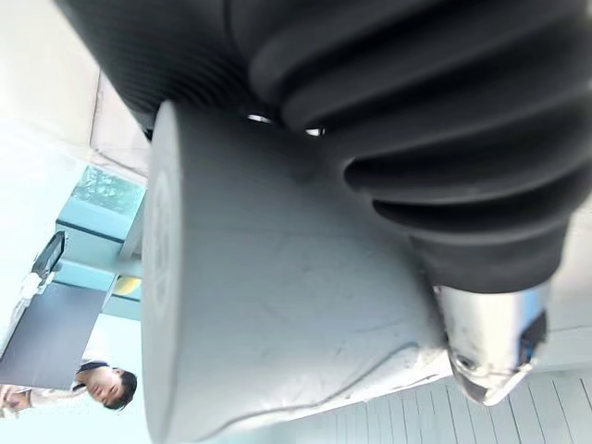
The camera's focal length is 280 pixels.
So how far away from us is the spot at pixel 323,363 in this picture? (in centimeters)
The spot at pixel 323,363 sits about 6.6 cm away.
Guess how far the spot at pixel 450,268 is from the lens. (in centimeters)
The depth is 6.8 cm.
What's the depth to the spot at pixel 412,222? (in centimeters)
Somewhere near 6.5 cm.
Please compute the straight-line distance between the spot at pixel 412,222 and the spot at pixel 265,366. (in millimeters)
Looks like 46 mm.
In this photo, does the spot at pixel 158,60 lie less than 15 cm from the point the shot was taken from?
Yes
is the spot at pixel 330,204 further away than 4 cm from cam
Yes
